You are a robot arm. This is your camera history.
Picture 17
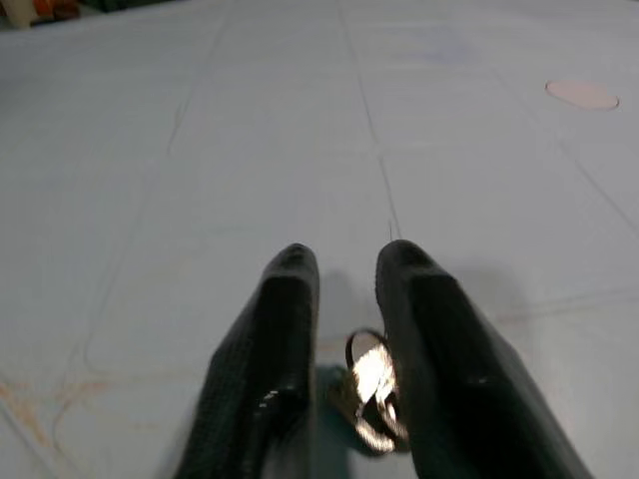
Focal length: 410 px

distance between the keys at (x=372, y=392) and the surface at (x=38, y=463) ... 8.5 centimeters.
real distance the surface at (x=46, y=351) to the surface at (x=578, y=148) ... 26.3 centimeters.
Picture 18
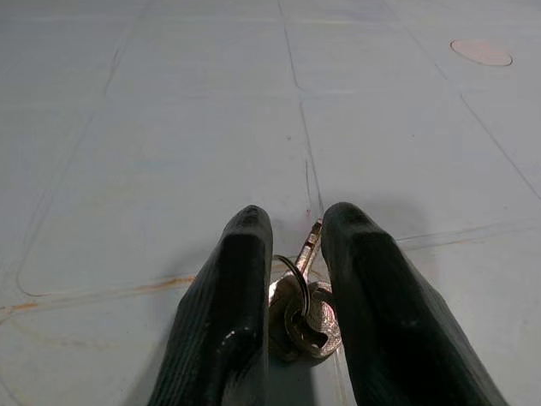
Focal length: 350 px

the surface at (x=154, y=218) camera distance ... 13.0 centimeters.
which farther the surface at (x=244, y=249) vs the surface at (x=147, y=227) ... The surface at (x=147, y=227).
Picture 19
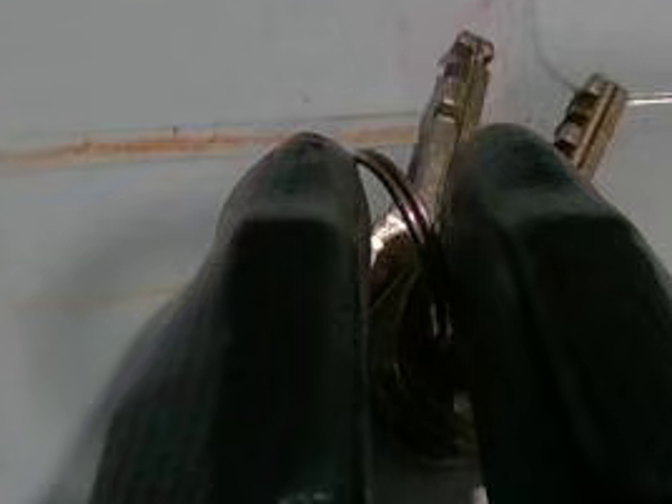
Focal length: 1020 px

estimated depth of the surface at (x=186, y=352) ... 7.2 centimeters.
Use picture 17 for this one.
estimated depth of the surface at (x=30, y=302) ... 13.2 centimeters.
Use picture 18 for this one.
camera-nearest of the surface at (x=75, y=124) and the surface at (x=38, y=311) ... The surface at (x=38, y=311).
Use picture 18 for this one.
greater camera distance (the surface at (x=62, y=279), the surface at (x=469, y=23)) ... The surface at (x=469, y=23).
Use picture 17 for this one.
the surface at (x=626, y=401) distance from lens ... 11.9 centimeters.
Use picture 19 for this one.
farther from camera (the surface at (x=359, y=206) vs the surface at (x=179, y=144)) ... The surface at (x=179, y=144).
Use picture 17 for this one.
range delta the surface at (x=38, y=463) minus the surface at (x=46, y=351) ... -2.1 centimeters.
